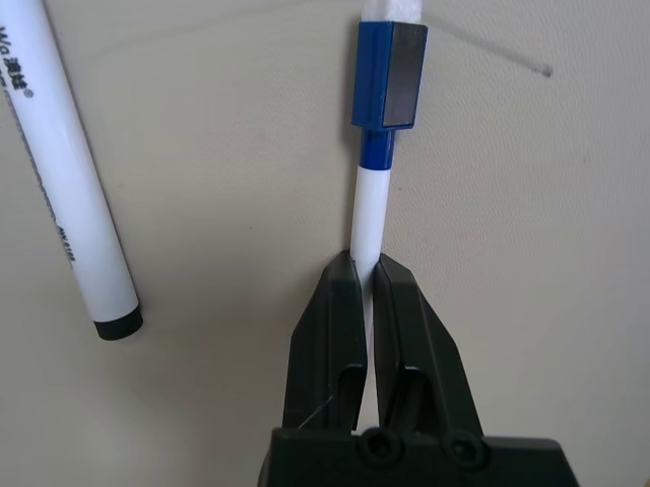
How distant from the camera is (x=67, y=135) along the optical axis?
0.102 metres

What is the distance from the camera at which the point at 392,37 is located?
87 mm

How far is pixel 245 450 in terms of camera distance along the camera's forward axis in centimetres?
16.4

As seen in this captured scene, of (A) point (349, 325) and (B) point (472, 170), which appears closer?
(A) point (349, 325)

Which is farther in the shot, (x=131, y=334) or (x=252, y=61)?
(x=131, y=334)

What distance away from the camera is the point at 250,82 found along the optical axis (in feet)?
0.354

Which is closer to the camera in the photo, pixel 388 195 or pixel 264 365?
pixel 388 195

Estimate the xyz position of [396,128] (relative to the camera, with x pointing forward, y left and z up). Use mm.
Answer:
(98, -18, 29)

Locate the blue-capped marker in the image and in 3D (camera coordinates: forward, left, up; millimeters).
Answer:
(386, 113), at (95, -15, 32)

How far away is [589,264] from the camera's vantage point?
0.132 m

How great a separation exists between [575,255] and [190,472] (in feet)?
0.567

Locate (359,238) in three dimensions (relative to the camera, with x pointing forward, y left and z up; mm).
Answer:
(120, -10, 2)

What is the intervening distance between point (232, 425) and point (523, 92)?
0.155m

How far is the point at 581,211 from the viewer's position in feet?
0.408

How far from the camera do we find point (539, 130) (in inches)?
4.50

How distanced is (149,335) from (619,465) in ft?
0.663

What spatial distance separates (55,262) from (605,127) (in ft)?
0.573

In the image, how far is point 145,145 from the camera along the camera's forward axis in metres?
0.114
